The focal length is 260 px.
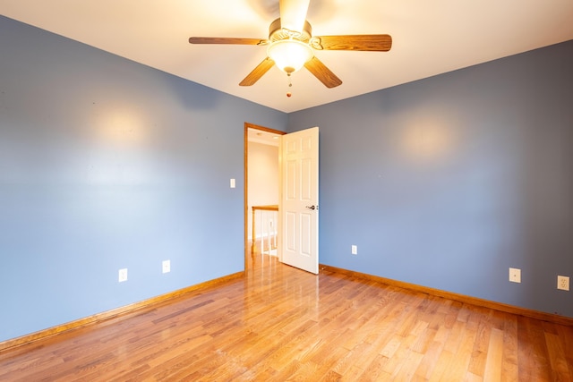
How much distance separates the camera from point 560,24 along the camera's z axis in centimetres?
199

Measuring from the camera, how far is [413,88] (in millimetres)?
3018

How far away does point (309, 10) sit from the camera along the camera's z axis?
1.79 m

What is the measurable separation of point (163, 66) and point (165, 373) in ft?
8.86

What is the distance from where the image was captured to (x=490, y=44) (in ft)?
7.38

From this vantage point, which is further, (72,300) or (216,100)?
(216,100)

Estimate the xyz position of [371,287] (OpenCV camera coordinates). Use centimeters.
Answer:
(102, 117, 312)

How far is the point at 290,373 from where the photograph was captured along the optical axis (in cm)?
165

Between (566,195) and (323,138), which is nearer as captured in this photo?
(566,195)

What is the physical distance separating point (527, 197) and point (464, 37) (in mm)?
1549

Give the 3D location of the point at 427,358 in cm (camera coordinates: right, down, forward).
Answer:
(99, 117, 181)

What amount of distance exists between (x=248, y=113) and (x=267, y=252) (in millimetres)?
2540

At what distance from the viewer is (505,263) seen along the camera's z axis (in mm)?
2480

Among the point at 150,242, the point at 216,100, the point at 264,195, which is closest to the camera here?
the point at 150,242

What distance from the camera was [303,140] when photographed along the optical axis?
3.80 meters

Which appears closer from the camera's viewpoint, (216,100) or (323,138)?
(216,100)

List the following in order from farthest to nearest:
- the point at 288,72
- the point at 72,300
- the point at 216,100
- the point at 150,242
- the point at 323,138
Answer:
the point at 323,138 → the point at 216,100 → the point at 150,242 → the point at 72,300 → the point at 288,72

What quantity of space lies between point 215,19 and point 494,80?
8.73 ft

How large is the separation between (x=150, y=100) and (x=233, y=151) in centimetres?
112

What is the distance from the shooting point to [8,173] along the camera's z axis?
1922 mm

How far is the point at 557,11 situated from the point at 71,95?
12.5 ft

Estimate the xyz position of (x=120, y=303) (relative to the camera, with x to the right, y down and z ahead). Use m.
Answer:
(-1.58, 1.07, 2.45)

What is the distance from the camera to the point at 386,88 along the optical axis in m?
3.21
